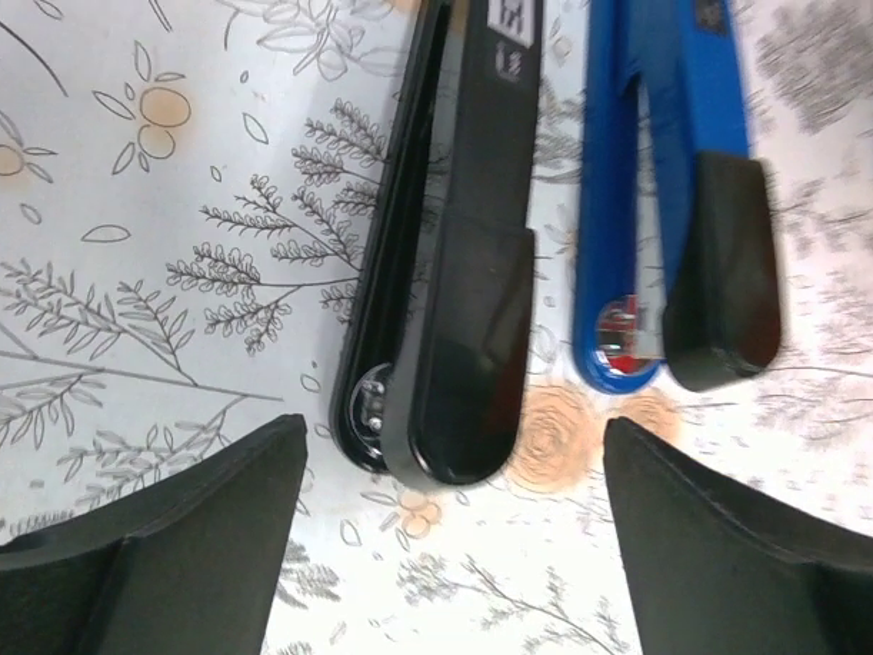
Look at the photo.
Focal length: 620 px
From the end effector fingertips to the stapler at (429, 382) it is 20 mm.
